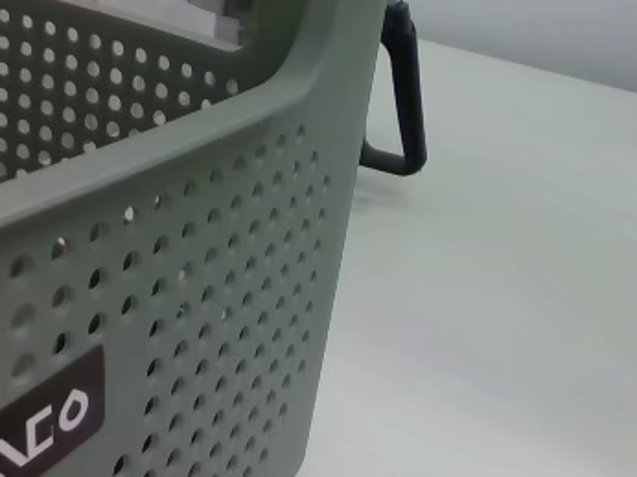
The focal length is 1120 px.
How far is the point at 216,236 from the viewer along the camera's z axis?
26.2cm

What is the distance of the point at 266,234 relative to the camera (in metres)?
0.286

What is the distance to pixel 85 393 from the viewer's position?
9.22 inches

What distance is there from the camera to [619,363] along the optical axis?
0.480 m

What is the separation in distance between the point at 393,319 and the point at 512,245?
0.113m

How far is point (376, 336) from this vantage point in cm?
47.7

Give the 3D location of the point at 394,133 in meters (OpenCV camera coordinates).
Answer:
(0.048, -0.066, 0.705)

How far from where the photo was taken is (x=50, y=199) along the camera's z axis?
0.638 ft

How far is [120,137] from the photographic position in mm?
415

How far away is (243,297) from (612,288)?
303mm

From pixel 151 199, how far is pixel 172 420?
0.226ft

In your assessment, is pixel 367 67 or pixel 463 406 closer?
pixel 367 67

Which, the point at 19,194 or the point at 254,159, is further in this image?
the point at 254,159

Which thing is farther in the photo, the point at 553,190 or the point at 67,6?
the point at 553,190

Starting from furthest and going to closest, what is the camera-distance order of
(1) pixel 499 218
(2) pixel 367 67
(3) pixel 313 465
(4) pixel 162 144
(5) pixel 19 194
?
(1) pixel 499 218 → (3) pixel 313 465 → (2) pixel 367 67 → (4) pixel 162 144 → (5) pixel 19 194

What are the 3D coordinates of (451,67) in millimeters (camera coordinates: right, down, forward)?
(104, -134, 868)

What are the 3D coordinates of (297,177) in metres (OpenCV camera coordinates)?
(-0.006, -0.016, 0.293)

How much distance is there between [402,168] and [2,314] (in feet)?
1.349

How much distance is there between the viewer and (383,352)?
0.467 meters

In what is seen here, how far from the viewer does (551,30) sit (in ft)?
3.017

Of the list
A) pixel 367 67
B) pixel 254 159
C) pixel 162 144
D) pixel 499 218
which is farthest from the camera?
pixel 499 218

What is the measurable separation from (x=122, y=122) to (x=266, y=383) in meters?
0.138

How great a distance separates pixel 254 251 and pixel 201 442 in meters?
0.052
